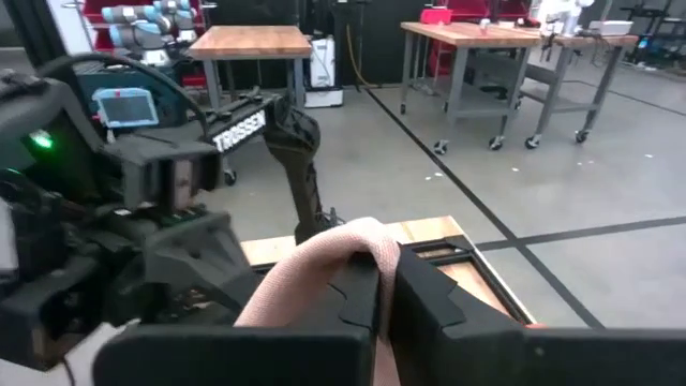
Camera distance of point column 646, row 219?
Close to 236.2 centimeters.

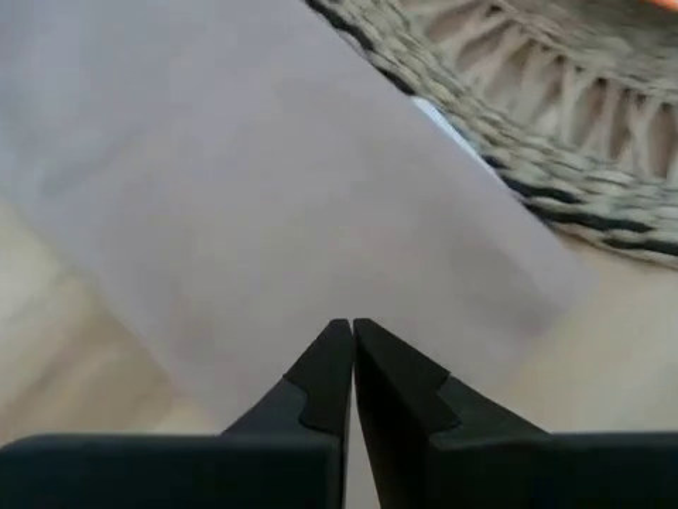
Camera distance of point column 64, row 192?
Close to 15.1 centimeters.

